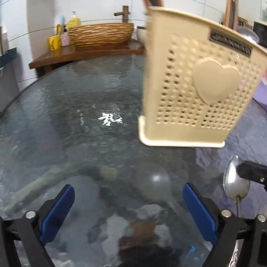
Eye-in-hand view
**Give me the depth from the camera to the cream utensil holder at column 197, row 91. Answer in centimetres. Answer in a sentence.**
The cream utensil holder at column 197, row 91 sits about 12.8 centimetres away.

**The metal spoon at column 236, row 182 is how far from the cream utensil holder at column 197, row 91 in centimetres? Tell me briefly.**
Just about 11.8 centimetres.

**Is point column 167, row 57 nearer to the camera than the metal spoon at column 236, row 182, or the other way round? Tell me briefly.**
Going with point column 167, row 57.

